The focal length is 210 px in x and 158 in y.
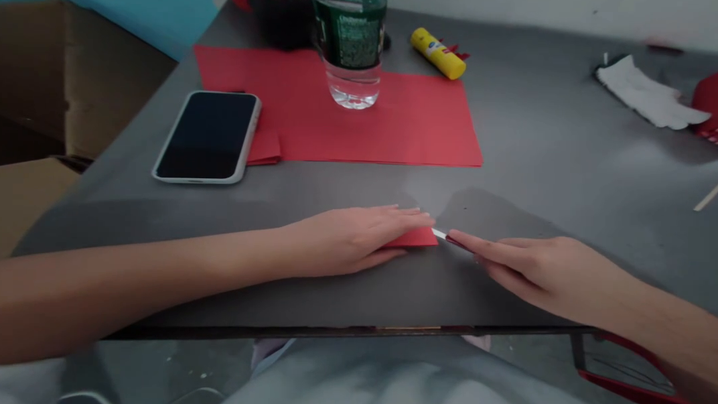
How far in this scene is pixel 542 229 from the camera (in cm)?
21.2

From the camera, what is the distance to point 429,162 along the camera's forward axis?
25.3cm

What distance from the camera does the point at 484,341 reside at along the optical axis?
14.44 inches

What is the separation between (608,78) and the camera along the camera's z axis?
1.049 feet

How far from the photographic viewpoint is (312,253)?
0.499 feet

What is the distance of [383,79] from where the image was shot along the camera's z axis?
32.2 centimetres

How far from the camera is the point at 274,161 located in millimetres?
252

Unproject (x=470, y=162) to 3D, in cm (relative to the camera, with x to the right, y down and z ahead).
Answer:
(14.4, -6.7, 25.3)

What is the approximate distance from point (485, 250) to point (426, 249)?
0.057 metres

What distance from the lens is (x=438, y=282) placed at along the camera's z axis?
7.38 inches

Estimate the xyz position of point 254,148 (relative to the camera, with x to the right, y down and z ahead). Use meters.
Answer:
(-0.111, -0.076, 0.259)

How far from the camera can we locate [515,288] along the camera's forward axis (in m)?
0.136

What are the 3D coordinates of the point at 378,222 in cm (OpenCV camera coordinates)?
(1.7, 2.2, 16.7)
